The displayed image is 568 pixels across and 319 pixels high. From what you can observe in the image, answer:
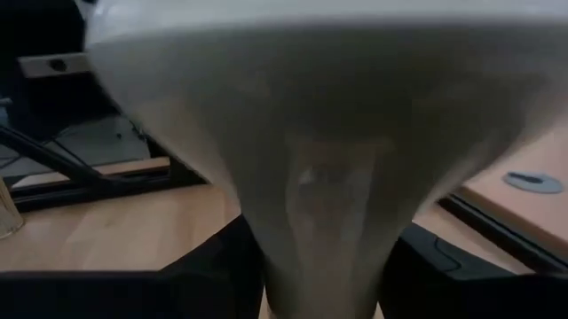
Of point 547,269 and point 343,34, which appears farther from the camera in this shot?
point 547,269

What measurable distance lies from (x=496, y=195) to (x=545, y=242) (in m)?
0.097

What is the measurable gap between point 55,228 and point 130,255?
163mm

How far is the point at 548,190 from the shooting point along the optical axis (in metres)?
0.418

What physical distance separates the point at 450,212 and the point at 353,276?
0.375m

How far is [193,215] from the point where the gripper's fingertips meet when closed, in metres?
0.354

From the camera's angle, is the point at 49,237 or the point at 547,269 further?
the point at 49,237

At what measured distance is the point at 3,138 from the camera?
426 mm

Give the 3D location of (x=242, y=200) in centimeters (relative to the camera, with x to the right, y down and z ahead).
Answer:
(-1.0, 0.9, 6.5)

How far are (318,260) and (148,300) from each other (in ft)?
0.137

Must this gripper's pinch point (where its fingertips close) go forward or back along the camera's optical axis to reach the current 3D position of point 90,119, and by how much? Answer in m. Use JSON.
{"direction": "forward", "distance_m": 0.057}

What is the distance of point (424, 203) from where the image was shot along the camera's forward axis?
6.2cm

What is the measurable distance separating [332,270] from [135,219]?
16.86 inches

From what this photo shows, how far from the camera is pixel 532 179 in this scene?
452 millimetres

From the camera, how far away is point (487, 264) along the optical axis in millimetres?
60

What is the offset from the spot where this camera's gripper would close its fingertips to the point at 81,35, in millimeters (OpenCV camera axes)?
(-118, -84, 39)

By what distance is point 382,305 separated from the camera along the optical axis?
0.283ft

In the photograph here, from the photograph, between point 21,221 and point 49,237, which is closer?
point 49,237

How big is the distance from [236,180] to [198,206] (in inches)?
16.10

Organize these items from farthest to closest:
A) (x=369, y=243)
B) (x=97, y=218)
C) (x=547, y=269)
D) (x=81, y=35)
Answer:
(x=97, y=218) → (x=547, y=269) → (x=81, y=35) → (x=369, y=243)

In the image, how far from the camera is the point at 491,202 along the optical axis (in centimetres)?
40.2

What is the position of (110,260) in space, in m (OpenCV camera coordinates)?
(-0.211, 0.119, 0.342)

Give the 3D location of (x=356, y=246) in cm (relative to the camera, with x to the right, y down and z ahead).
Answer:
(1.6, 2.0, 6.7)

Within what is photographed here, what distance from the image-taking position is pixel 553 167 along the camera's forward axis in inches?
19.14

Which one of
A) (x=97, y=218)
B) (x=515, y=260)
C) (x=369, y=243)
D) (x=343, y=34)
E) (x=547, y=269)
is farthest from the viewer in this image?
(x=97, y=218)

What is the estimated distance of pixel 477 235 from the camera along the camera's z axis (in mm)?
340

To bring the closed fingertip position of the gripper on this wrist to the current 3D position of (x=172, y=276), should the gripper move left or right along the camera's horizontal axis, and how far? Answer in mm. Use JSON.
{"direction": "left", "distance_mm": 25}
